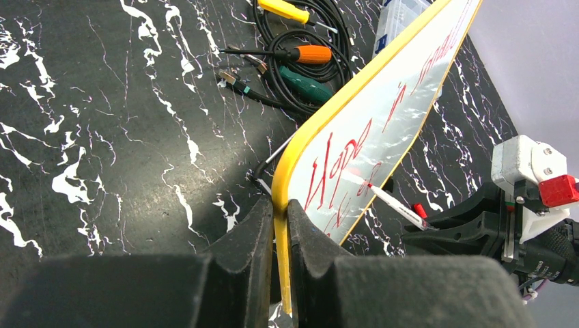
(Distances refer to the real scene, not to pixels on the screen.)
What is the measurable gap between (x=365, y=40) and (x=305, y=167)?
1.556 feet

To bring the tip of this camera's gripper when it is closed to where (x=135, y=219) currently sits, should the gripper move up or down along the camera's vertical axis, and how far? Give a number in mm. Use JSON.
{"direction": "down", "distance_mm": 37}

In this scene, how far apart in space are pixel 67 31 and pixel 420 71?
362mm

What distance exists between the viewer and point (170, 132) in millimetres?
340

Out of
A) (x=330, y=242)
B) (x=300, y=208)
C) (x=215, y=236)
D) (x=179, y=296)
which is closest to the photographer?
(x=179, y=296)

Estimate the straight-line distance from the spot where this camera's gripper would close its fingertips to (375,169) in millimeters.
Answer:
185

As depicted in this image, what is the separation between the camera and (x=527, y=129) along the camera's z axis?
70.7 centimetres

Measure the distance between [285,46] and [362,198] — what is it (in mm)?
253

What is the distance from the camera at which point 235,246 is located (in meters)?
0.082

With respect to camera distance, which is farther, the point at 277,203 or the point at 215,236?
the point at 215,236

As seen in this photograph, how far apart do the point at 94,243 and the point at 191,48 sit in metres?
0.252

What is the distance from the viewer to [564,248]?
24.7 cm

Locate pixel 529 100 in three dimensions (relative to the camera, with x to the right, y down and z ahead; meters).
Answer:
(0.577, -0.157, 0.684)

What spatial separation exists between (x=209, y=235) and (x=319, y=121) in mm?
251

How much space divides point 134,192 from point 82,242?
2.54 inches

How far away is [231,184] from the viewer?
358mm

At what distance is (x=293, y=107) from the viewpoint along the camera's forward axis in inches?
16.08

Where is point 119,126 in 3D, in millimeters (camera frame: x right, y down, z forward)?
(-179, -44, 317)

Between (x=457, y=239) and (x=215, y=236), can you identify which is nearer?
(x=457, y=239)

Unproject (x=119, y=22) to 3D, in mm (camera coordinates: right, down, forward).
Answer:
(-193, -170, 343)

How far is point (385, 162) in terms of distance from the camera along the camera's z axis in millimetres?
343

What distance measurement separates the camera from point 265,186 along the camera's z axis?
375 mm

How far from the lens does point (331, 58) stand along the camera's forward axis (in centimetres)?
46.6

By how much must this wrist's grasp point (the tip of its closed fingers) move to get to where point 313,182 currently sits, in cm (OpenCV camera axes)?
(1.8, -0.9, 0.9)

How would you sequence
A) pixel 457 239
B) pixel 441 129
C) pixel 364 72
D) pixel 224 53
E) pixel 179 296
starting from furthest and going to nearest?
pixel 441 129, pixel 224 53, pixel 457 239, pixel 364 72, pixel 179 296

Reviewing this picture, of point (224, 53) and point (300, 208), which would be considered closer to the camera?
point (300, 208)

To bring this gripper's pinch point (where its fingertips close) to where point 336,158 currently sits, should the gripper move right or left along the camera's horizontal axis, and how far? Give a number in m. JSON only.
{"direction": "right", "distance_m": 0.032}
